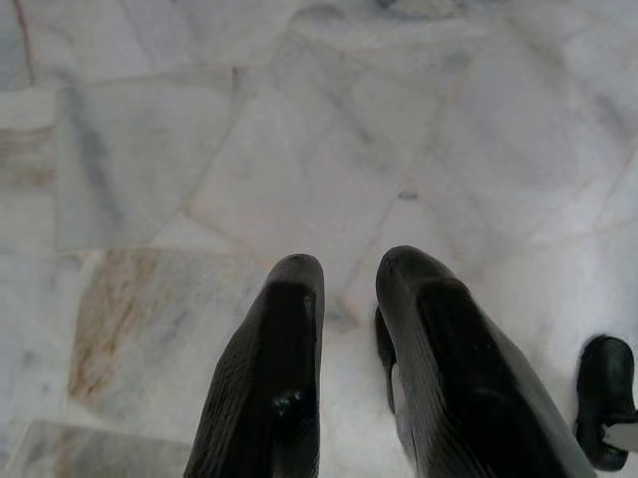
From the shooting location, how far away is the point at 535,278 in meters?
0.662

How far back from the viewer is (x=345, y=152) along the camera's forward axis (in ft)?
2.332

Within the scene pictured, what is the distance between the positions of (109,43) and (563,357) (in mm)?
1037

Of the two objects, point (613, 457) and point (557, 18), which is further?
point (557, 18)

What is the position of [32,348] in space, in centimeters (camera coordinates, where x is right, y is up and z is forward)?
(-52.9, -19.8, 72.8)

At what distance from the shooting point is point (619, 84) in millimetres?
693

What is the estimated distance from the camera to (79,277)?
2.424 feet

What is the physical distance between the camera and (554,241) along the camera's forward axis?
2.187 ft

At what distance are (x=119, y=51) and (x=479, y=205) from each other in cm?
77.4

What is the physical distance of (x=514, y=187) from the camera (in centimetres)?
68.1

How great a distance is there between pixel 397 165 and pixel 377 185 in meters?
0.049

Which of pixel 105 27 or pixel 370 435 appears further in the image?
pixel 105 27

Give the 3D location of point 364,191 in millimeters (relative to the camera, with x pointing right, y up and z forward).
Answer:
(72, 82, 699)

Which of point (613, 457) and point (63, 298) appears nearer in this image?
point (613, 457)

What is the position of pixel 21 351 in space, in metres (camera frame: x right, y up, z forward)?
(-0.549, -0.204, 0.729)

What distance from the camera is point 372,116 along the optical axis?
715mm

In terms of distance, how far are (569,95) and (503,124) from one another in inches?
5.01

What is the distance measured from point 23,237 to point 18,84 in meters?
0.329

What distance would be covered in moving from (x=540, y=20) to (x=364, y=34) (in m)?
0.317

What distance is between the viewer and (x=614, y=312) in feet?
2.119

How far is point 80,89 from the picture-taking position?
2.701 feet
